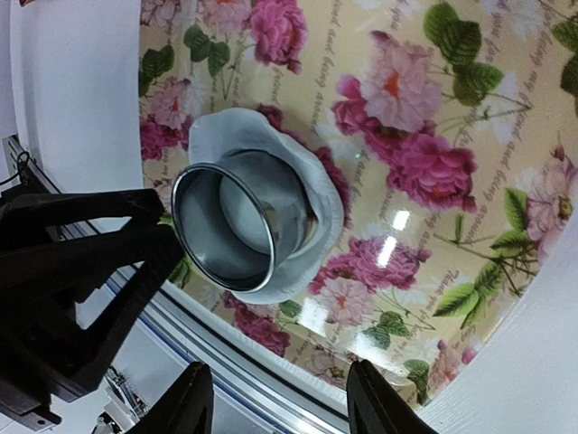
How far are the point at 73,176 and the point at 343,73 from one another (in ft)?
1.136

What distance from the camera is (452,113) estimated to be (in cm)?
9.3

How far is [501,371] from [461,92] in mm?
136

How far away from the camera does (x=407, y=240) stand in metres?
0.122

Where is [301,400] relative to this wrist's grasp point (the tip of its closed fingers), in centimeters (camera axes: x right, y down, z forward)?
(1.3, 9.6, 12.5)

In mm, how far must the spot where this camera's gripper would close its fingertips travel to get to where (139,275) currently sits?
67

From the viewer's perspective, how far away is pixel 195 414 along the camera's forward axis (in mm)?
68

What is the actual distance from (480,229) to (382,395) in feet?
0.242

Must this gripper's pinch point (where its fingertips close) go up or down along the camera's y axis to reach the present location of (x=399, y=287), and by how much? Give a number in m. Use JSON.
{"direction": "up", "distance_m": 0.019}

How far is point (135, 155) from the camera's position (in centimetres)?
21.6

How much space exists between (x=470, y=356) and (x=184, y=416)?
11.8cm

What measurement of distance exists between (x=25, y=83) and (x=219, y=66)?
0.453m

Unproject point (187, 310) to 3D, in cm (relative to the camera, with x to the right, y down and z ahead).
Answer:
(-8.8, 8.6, 27.0)

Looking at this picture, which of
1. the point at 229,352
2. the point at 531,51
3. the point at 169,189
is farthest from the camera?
the point at 229,352

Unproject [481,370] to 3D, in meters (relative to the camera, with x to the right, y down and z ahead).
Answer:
(0.104, 0.080, 0.126)

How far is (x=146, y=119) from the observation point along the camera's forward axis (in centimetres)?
17.0

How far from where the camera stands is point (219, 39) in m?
0.131

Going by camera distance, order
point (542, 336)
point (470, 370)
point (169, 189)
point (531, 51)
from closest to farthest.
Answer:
point (531, 51) < point (542, 336) < point (470, 370) < point (169, 189)

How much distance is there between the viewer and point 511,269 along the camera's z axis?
0.313 ft

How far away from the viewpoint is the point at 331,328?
168 millimetres

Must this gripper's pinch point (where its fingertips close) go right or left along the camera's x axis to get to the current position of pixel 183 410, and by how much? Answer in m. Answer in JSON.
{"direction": "left", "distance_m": 0.026}

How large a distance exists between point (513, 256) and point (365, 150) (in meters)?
0.072

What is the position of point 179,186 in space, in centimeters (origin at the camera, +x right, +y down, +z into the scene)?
(-4.6, -1.3, 13.2)

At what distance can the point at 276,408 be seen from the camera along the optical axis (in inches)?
9.14

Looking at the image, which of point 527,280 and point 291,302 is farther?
point 291,302

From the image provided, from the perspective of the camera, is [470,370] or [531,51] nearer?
[531,51]

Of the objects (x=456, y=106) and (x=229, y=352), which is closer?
(x=456, y=106)
